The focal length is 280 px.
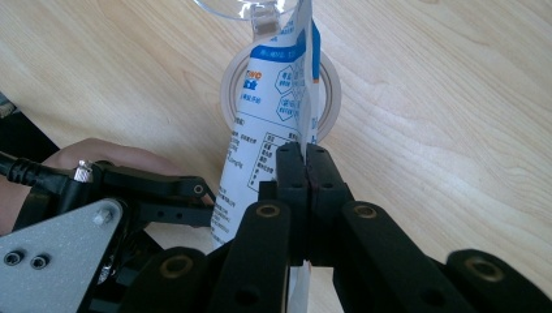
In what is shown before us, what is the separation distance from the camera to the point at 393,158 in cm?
27.4

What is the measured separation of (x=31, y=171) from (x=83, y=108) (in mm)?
188

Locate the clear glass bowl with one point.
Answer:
(248, 9)

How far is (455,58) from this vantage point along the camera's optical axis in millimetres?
277

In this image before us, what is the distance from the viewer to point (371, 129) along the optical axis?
275 mm

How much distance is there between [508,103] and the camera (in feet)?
0.901

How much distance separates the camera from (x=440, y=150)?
274mm

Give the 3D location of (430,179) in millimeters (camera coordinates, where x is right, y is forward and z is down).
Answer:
(150, 273, 22)

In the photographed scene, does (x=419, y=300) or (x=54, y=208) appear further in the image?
(x=54, y=208)

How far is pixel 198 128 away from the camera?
0.277 m

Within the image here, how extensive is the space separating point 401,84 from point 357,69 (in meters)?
0.046

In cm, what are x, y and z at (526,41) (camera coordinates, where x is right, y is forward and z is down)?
(24.6, 27.6, -11.3)

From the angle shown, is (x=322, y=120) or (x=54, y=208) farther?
(x=322, y=120)

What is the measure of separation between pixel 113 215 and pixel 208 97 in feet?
0.610

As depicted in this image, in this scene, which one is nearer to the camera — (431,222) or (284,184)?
(284,184)

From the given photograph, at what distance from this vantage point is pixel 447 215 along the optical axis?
27.2cm

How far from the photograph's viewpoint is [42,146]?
303 millimetres

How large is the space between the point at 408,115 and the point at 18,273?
0.293 metres
